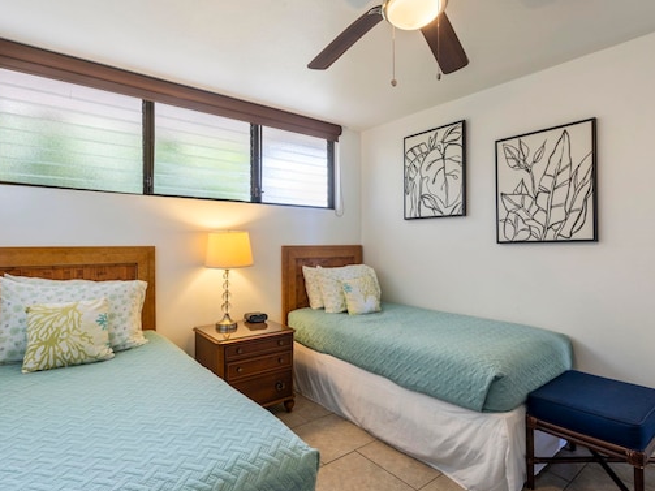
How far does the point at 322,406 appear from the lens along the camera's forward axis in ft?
8.87

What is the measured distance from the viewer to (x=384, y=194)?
11.7 feet

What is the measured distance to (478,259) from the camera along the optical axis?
2.84 metres

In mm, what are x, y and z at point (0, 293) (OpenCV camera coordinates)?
(-1694, 252, 1848)

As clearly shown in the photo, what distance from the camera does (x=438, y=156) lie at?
10.1 feet

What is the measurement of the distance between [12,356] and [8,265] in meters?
0.61

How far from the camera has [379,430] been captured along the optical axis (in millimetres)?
2242

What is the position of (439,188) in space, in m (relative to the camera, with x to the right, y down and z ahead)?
(0.94, -0.48, 3.08)

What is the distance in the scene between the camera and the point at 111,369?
1675mm

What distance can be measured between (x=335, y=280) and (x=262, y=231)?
2.43 ft

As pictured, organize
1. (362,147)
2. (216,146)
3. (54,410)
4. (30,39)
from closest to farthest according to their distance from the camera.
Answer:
1. (54,410)
2. (30,39)
3. (216,146)
4. (362,147)

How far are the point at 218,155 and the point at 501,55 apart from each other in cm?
210

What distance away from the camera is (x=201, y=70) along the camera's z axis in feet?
8.03

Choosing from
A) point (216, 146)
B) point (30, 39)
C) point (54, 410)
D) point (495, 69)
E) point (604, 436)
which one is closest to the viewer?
point (54, 410)

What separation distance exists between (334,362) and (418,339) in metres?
0.69

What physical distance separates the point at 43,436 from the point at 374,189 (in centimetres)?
315

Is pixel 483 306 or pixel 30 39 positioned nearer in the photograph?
pixel 30 39

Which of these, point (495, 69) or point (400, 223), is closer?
point (495, 69)

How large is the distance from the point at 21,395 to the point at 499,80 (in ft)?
10.6

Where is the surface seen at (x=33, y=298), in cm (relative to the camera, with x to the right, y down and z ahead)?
(-152, 28, 185)

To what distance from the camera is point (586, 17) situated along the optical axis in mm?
1916

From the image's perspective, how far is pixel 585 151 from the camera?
90.1 inches

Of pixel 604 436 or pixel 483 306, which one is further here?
pixel 483 306
